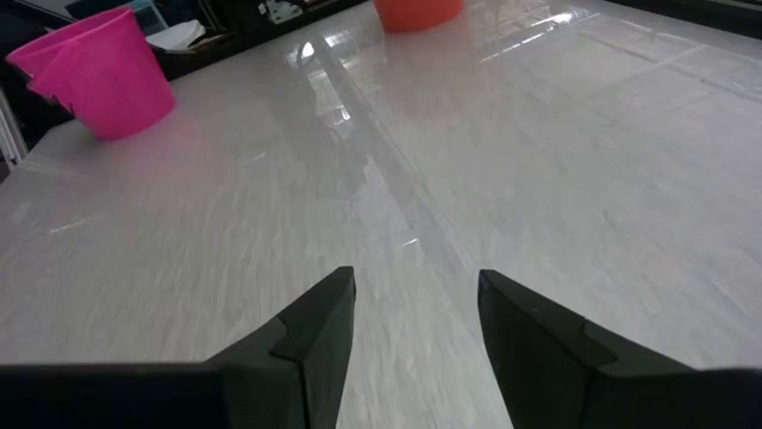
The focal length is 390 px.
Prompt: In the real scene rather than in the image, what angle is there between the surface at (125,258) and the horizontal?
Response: 0 deg

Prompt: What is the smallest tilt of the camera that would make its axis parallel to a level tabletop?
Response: 42 deg

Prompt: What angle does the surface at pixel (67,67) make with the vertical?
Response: 15 deg

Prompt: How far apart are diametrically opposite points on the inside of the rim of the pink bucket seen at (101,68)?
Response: 0.138 meters

